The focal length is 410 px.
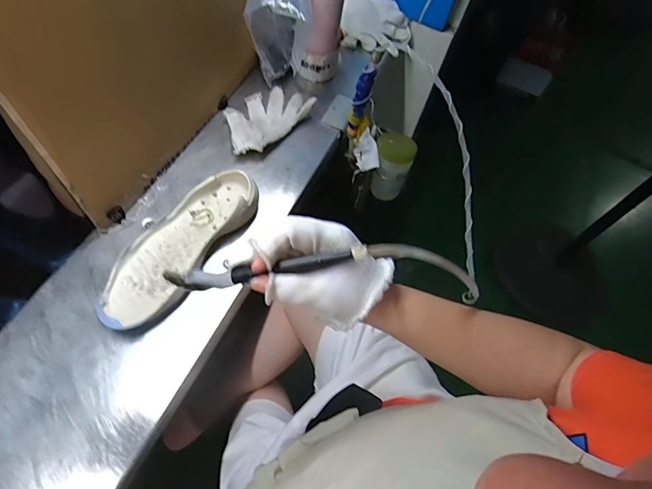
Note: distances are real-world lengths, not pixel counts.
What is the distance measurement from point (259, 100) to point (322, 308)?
22.23 inches

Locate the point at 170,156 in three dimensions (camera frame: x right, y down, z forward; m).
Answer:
(-0.257, -0.145, 0.686)

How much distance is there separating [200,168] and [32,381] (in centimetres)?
37.9

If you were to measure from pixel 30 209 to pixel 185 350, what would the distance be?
32.8 centimetres

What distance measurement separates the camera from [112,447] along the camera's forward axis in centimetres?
48.6

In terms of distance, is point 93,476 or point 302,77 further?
point 302,77

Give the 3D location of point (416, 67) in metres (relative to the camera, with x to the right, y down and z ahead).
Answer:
(0.226, -0.446, 1.040)

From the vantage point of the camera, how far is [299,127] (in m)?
0.790

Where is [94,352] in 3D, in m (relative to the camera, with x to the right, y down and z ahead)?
(-0.296, 0.138, 0.531)

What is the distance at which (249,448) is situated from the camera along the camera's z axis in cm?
61.1

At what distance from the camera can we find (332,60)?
0.814 m

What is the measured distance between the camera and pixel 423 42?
0.984 m

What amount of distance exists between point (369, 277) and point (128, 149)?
44.3cm

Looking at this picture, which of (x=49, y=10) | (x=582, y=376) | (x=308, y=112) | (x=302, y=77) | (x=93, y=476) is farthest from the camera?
(x=302, y=77)

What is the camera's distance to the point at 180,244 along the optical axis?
606mm

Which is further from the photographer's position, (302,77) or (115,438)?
(302,77)

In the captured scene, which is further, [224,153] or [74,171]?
[224,153]

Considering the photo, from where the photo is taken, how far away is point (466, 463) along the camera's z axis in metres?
0.234

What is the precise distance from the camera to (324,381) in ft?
2.076

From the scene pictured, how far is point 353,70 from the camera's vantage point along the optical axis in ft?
2.982

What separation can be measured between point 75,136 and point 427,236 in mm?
1186

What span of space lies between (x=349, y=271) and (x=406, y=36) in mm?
826

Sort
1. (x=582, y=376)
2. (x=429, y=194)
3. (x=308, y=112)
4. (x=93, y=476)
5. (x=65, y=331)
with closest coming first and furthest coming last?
(x=582, y=376) < (x=93, y=476) < (x=65, y=331) < (x=308, y=112) < (x=429, y=194)
